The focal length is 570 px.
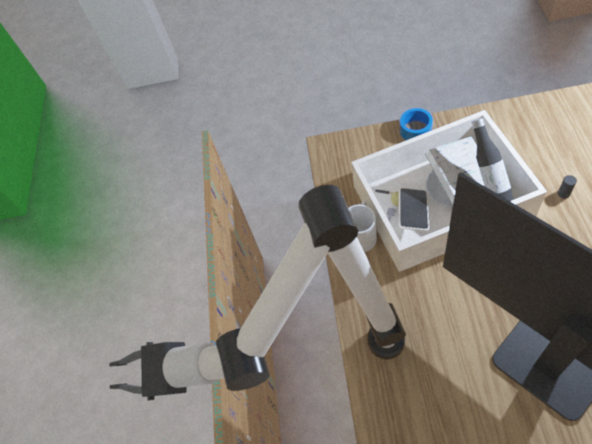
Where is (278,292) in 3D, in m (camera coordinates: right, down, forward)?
(-0.026, 0.105, 0.844)

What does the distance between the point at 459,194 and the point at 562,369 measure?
1.561ft

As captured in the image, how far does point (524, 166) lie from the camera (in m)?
1.458

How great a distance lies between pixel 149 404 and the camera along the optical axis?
2.170 metres

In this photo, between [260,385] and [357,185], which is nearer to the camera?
[357,185]

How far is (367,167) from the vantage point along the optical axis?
1571 mm

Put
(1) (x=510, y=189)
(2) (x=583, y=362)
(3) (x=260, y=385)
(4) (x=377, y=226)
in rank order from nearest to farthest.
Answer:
(2) (x=583, y=362) → (1) (x=510, y=189) → (4) (x=377, y=226) → (3) (x=260, y=385)

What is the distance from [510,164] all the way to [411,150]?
26.3 centimetres

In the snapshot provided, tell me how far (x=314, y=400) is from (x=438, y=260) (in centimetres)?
87.4

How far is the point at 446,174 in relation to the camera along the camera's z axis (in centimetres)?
148.9

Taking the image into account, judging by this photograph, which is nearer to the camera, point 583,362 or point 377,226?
point 583,362

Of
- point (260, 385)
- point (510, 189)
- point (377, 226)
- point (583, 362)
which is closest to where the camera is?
point (583, 362)

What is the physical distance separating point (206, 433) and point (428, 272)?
1.115 meters

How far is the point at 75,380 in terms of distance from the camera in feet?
7.430

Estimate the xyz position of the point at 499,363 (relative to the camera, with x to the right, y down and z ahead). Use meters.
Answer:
(0.475, 0.331, 1.323)

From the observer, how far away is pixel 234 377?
2.788ft

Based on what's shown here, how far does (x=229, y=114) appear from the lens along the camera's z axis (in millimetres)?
2881

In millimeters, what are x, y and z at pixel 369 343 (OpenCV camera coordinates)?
(178, 294, 1368)

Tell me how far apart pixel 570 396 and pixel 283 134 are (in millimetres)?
1833

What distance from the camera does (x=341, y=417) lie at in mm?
2041

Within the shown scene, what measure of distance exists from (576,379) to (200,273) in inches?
61.51

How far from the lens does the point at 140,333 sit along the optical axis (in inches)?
91.68

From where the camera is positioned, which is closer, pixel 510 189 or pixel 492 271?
pixel 492 271
